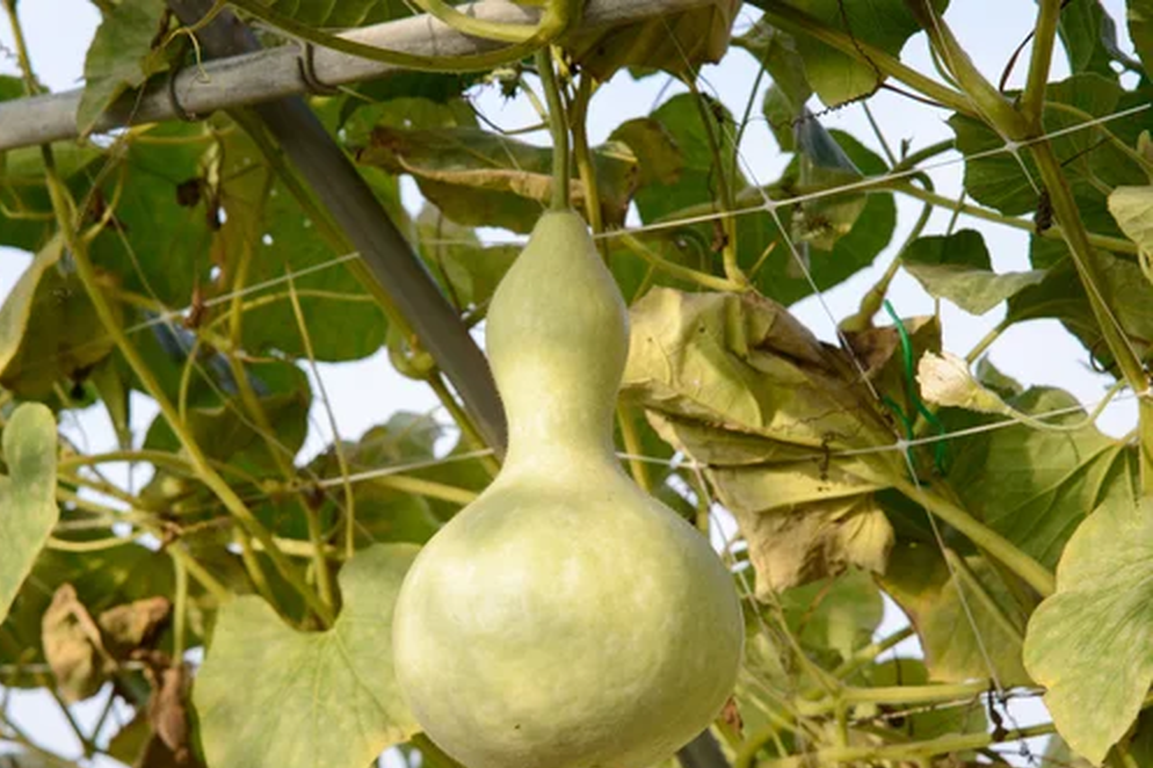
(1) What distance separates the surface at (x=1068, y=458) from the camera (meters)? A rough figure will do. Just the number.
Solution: 1.5
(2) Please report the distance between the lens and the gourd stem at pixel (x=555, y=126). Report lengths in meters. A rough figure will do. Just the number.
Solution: 1.1
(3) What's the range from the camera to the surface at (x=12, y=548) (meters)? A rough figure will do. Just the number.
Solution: 1.5
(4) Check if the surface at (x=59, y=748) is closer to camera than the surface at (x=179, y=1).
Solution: nope
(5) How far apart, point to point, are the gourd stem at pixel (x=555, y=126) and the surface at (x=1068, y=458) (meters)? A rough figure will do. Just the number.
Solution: 0.5
